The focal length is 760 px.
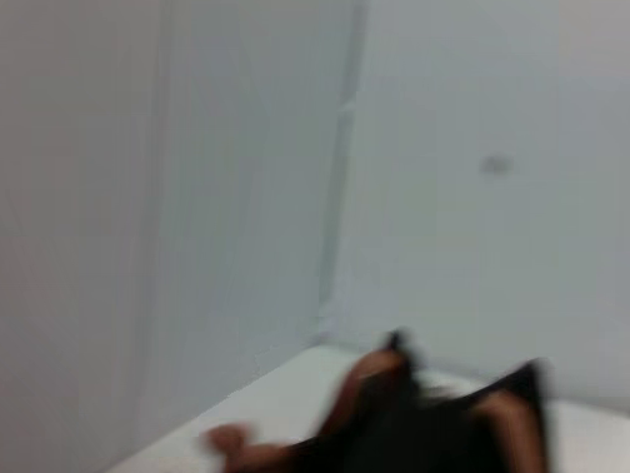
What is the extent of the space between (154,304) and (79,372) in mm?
92

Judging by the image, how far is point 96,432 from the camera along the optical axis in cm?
61.1

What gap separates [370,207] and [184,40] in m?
0.468

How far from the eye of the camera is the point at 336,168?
97.1 centimetres

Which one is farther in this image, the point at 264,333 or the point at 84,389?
the point at 264,333

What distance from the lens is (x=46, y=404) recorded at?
0.549 metres

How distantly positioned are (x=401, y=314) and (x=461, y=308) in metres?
0.081

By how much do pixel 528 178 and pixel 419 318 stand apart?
23.4 cm

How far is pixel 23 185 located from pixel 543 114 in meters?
0.659

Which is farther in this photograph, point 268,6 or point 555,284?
point 555,284

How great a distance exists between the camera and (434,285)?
3.327 feet

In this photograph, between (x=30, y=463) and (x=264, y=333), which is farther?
(x=264, y=333)

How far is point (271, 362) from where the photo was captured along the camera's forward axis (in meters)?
0.892

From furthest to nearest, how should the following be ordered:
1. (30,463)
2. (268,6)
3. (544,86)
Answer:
(544,86)
(268,6)
(30,463)

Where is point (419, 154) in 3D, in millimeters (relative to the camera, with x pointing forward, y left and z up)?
(985, -135, 106)

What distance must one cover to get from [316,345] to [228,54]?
18.62 inches

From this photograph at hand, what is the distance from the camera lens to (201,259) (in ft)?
2.289

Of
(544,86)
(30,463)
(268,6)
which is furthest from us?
(544,86)

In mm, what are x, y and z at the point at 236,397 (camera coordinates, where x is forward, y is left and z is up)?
(811, 83, -170)

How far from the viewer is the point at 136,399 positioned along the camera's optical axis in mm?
654

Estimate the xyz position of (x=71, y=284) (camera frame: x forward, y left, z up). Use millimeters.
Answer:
(546, 174, -34)

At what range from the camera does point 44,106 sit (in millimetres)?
485

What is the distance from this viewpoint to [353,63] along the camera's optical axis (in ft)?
3.134
